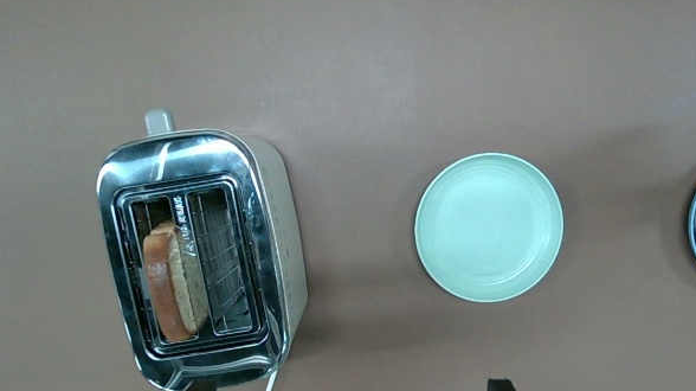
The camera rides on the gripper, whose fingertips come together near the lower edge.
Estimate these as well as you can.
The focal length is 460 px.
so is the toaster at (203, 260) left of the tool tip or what Yes.
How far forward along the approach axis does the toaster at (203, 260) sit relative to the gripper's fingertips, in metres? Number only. 0.277
